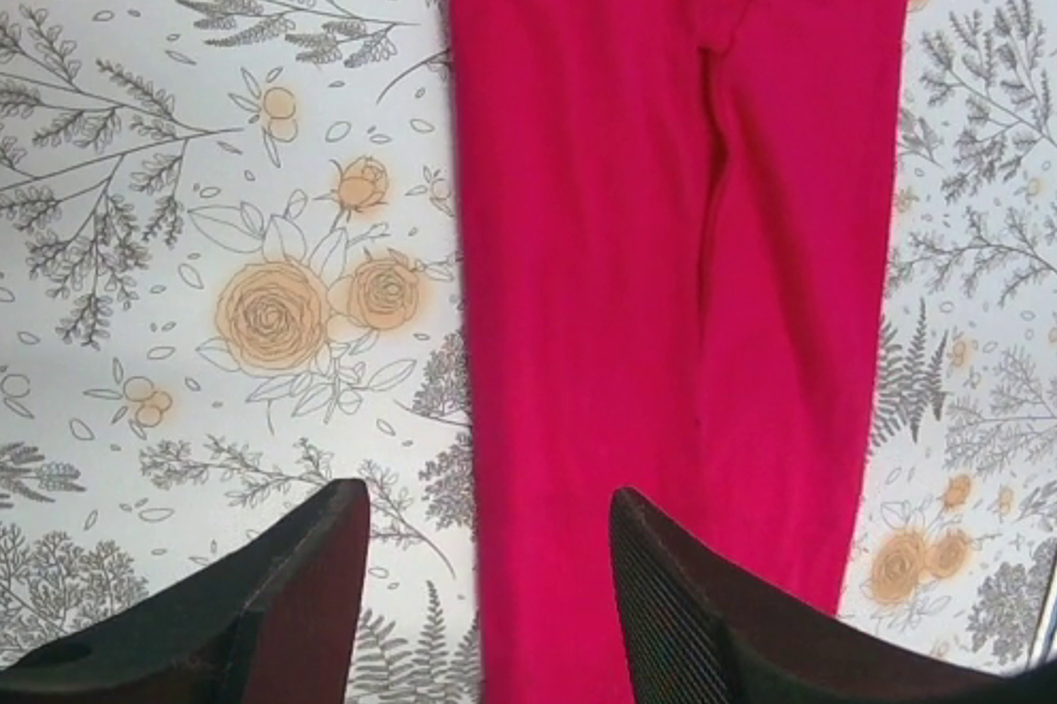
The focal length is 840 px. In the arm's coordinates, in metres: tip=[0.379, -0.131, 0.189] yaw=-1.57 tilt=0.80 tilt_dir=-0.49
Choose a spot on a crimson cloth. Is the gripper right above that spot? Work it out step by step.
Crimson cloth: at (679, 52)
Going straight down, the gripper lands at: (282, 370)
Gap right in the image ≈ 0.156 m
Gap up in the image ≈ 0.120 m
Image right, in the arm's axes = (cos(yaw), sin(yaw)) = (cos(-1.57), sin(-1.57)) = (0.001, -1.000)
Image up, in the arm's axes = (-sin(yaw), cos(yaw)) = (1.000, 0.001)
Move = gap right · image right + gap up · image up = 0.156 · (0.001, -1.000) + 0.120 · (1.000, 0.001) = (0.120, -0.156) m
Goal = tip + move = (0.379, -0.131) + (0.120, -0.156) = (0.499, -0.287) m
Length of the move = √(0.120² + (-0.156)²) = 0.197 m
Lined up (within 0.02 m)? 0.197 ≥ 0.02, so no
